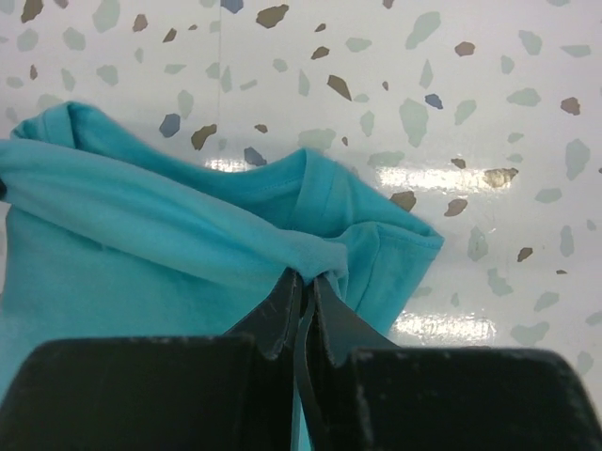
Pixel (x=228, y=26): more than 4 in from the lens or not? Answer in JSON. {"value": true}
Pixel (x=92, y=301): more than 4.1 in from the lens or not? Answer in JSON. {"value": true}
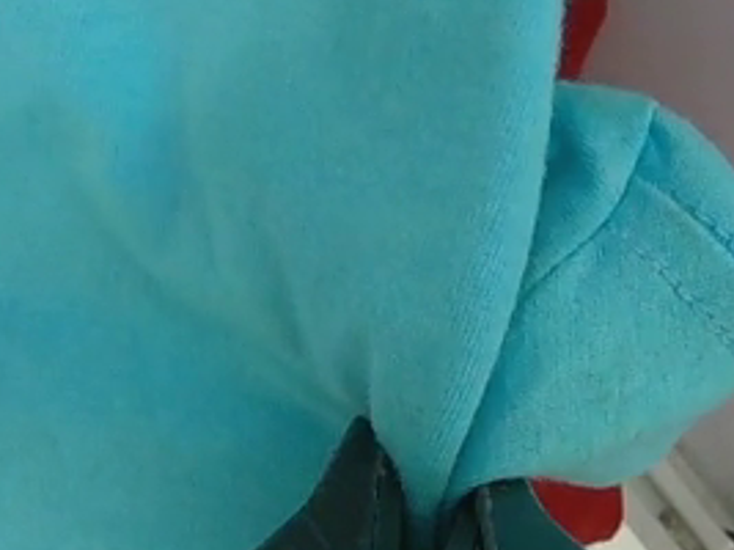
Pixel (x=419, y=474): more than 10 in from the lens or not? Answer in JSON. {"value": false}
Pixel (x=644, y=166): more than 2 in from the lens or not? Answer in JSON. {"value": true}
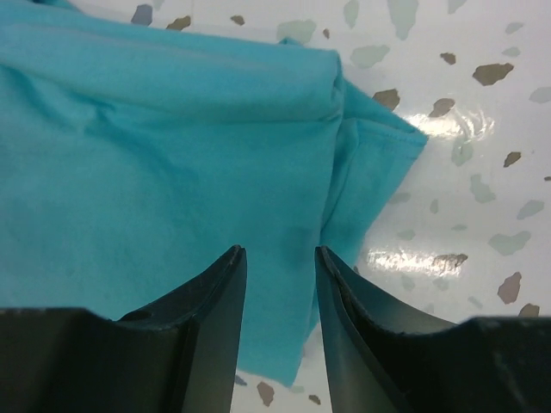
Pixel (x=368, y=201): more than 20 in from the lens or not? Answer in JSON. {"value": false}
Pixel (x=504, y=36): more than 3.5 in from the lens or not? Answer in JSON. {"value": true}
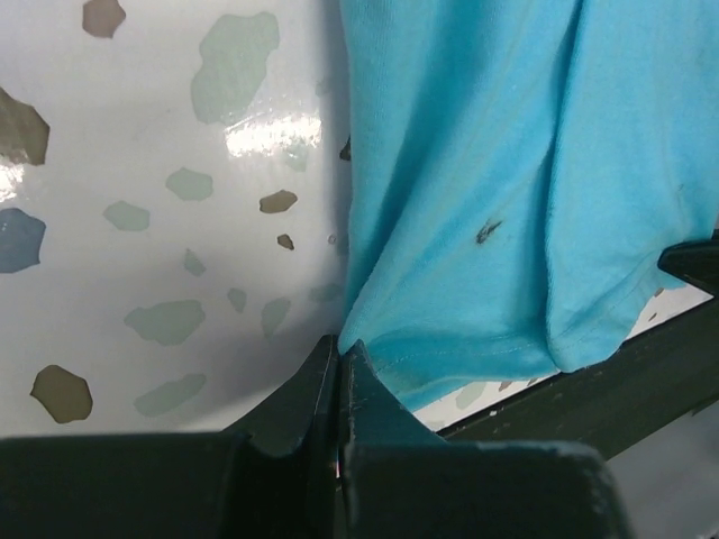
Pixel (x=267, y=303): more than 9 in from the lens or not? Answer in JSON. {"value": false}
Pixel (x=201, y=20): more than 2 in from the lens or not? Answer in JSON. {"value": true}
